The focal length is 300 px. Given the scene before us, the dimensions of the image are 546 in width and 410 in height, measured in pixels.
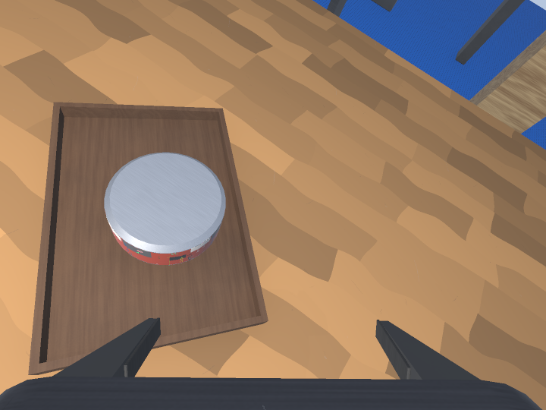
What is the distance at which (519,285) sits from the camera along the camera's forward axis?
33.1cm

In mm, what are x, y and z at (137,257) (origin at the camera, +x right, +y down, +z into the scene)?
(-98, 38, 221)

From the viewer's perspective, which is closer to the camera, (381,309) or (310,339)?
(310,339)

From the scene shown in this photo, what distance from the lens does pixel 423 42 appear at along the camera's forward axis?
2.074 metres

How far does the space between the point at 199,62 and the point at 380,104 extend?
0.242 meters

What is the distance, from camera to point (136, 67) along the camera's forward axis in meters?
0.323

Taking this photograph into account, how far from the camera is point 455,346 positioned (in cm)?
27.4

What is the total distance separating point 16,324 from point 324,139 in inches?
12.31

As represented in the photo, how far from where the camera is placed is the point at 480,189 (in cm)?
39.1

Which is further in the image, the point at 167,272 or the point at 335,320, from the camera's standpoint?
the point at 335,320

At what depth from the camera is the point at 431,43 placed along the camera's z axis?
6.885ft

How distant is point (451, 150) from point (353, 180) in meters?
0.178

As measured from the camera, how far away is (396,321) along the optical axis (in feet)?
0.884

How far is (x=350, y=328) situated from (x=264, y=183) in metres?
0.151

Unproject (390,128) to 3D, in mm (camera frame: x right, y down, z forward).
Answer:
(153, -99, 397)

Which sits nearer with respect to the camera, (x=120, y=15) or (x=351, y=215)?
(x=351, y=215)

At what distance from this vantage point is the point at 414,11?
2.273 m

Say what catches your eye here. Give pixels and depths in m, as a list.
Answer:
- tray (95, 265): 0.219 m
- can (164, 207): 0.218 m
